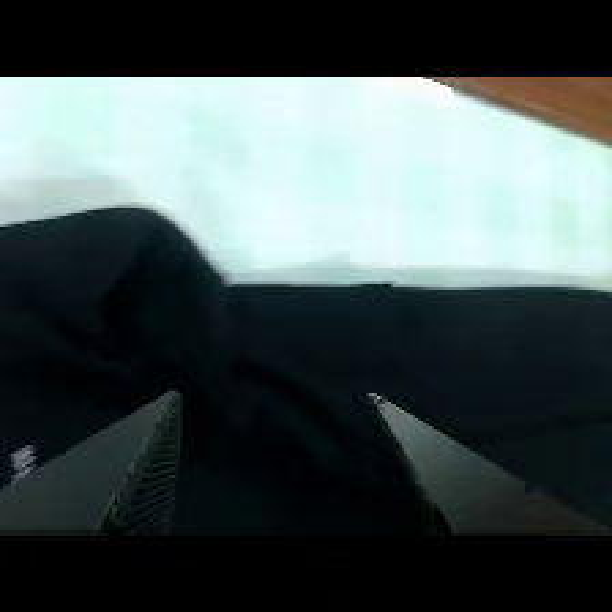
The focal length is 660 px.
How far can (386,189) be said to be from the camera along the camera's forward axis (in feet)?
1.37

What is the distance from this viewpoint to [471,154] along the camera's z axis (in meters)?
0.46

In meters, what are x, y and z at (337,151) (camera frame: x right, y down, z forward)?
(0.032, -0.100, 0.399)

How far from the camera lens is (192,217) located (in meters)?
0.35

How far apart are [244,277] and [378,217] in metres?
0.10

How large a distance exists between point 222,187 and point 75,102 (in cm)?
8.5

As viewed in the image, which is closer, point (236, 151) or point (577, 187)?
point (236, 151)

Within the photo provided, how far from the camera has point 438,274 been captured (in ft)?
1.44

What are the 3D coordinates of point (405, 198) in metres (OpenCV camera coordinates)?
(0.078, -0.077, 0.426)

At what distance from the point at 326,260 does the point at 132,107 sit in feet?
0.45

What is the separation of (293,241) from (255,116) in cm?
7.4

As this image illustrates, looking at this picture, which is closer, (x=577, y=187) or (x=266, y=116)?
(x=266, y=116)

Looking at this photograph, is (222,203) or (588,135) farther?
(588,135)

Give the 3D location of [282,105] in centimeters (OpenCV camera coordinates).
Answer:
(-0.1, -12.3, 38.0)

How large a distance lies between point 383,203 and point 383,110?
0.199 feet

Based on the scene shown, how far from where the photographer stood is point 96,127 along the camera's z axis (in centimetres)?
32.3

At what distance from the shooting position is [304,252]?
1.255 ft

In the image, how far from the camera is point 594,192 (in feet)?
1.75

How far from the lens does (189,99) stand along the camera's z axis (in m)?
0.35

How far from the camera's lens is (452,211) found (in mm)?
447

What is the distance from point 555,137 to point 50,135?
0.38m
